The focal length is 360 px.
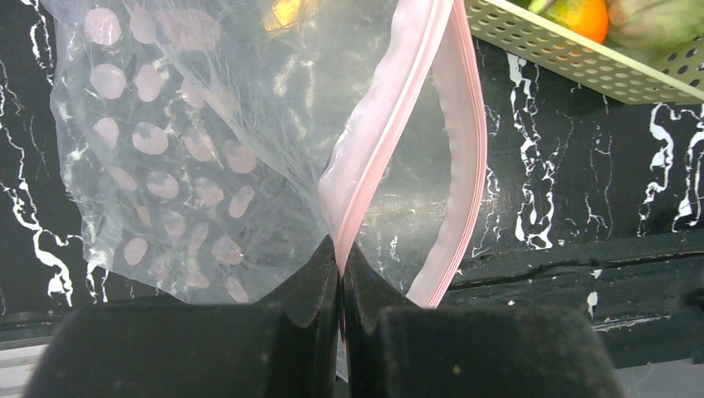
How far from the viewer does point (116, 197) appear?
32.8cm

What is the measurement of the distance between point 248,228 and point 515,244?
26.7 centimetres

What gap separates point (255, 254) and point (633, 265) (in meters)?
0.398

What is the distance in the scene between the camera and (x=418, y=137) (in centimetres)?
33.6

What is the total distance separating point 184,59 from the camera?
316 millimetres

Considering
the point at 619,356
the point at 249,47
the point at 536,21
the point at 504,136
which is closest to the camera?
the point at 536,21

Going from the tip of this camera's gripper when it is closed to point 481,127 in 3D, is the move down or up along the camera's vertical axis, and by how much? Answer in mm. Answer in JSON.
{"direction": "up", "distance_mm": 46}

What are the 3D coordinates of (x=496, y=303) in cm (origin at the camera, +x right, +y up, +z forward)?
(16.0, -10.7, 37.7)

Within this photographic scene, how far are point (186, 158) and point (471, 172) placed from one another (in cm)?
26.8

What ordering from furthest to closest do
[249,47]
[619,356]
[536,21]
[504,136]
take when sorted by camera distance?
1. [619,356]
2. [504,136]
3. [249,47]
4. [536,21]

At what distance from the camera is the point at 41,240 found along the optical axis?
333mm

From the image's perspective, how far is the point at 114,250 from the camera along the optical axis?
1.108 ft

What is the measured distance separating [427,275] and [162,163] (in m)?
0.267

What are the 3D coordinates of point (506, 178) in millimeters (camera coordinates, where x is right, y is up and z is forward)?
(159, 24, 353)

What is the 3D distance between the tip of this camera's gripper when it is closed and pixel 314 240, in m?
0.204

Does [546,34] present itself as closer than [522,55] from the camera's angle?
Yes

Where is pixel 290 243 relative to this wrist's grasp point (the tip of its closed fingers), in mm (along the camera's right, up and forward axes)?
(-51, -22, 204)

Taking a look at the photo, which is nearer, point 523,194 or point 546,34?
point 546,34

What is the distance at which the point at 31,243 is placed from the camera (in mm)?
332

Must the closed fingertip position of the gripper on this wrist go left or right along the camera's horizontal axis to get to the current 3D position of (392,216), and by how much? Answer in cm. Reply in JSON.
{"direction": "right", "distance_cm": 4.8}

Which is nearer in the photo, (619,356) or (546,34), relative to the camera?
(546,34)

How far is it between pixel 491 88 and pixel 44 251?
1.477ft

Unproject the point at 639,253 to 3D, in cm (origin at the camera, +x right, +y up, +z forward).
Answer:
(31.3, -5.4, 37.7)

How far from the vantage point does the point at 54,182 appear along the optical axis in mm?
325

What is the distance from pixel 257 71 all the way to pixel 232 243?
0.162 metres

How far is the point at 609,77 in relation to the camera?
11.79 inches

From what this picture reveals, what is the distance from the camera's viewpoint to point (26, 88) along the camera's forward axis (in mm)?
311
